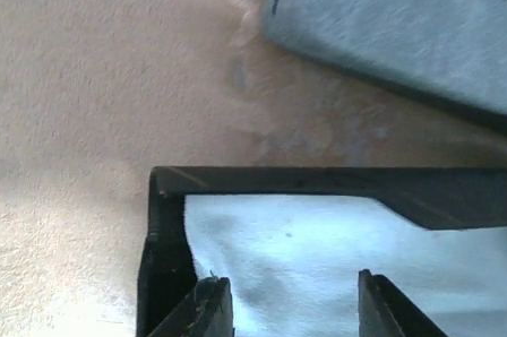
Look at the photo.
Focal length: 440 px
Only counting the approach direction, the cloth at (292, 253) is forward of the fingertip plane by 33 millimetres.
